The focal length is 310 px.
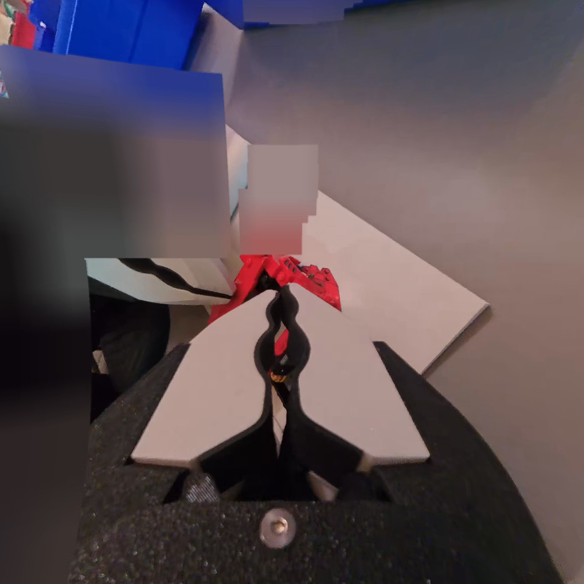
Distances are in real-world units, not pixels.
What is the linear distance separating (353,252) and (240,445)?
0.127 metres

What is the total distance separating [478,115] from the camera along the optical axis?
141 millimetres

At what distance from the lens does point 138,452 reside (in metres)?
0.061

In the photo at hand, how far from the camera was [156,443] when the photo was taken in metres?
0.063

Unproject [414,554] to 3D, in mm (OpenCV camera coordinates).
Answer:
(18, 40, 44)

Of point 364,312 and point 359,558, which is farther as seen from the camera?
point 364,312

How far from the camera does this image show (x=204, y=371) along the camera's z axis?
82 mm

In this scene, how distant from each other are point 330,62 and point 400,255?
5.67 inches

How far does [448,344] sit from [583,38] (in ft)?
0.390

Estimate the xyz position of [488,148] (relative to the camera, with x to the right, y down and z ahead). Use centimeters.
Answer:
(8.1, -5.8, 13.6)

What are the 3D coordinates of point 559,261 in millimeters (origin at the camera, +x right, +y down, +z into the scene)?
(93, -10, 112)

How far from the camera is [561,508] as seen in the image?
0.318ft

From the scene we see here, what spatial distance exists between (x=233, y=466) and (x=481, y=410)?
10.0cm

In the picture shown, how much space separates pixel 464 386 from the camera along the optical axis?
12.3cm

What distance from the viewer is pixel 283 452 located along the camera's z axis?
6.79 inches

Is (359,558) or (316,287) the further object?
(316,287)

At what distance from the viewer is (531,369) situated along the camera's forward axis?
11.0 cm

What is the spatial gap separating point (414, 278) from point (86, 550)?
5.59 inches

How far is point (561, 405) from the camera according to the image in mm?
103

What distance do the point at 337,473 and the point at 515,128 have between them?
0.475 feet

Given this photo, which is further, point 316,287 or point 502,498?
point 316,287
